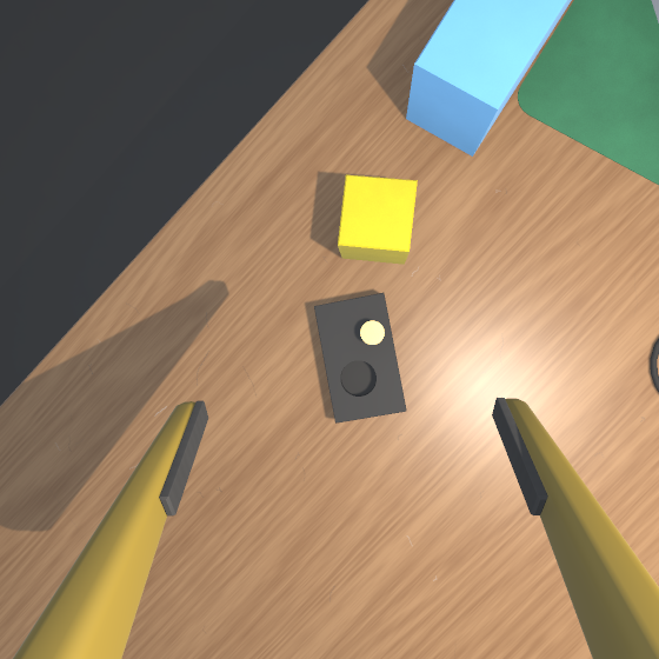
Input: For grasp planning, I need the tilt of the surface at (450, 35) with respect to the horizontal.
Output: 0°
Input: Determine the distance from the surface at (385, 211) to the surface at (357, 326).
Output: 7.9 cm
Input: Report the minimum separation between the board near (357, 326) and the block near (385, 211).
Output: 2.4 cm
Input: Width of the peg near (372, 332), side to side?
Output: 1.6 cm
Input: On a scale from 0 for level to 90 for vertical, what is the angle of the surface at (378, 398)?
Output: 0°
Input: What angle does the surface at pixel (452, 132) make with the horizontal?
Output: 90°
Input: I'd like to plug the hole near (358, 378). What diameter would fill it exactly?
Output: 2.5 cm
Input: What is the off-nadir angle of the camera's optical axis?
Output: 6°
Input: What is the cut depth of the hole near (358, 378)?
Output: 0.9 cm
